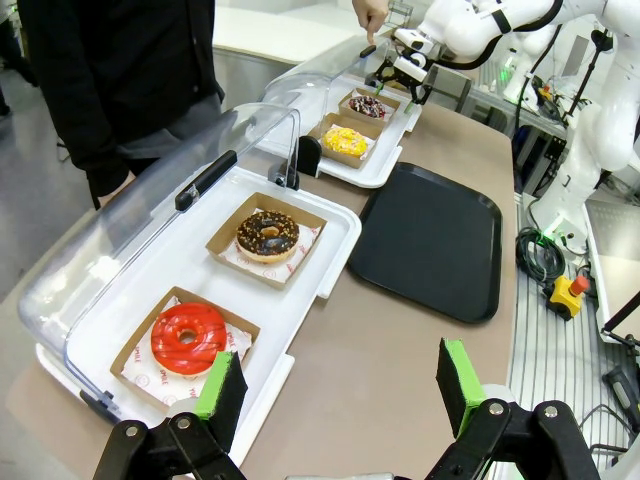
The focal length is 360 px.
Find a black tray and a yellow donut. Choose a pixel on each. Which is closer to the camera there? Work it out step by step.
Black tray: pixel (430, 244), depth ≈ 61.7 cm
Yellow donut: pixel (345, 140), depth ≈ 72.9 cm
Depths: 61.7 < 72.9
Closer to the camera: black tray
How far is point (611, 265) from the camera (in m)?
0.78
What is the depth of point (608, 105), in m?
0.60
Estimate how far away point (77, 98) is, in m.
0.45
